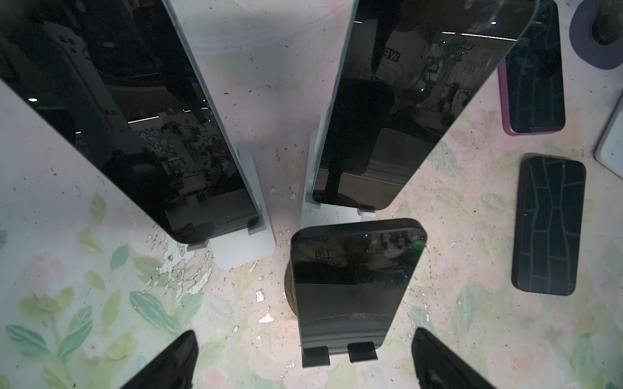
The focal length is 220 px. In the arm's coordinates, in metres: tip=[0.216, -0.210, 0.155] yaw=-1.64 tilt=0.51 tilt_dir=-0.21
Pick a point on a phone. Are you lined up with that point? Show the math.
Phone: at (552, 179)
Where the gripper would land: (295, 303)
Error right in the picture ≈ 0.302 m
Error up in the picture ≈ 0.092 m
Picture right, in the arm's axes = (cos(yaw), sin(yaw)) = (cos(-1.64), sin(-1.64)) = (-0.069, -0.998)
Picture up, in the arm's axes = (-sin(yaw), cos(yaw)) = (0.998, -0.069)
Move = error right × picture right + error up × picture up = 0.302 × (-0.069, -0.998) + 0.092 × (0.998, -0.069) = (0.071, -0.308) m
New position = tip + move = (0.216, -0.210) + (0.071, -0.308) = (0.287, -0.518) m
Length of the move = √(0.071² + (-0.308)²) = 0.316 m
Lined up (within 0.02 m)? 0.316 ≥ 0.02, so no
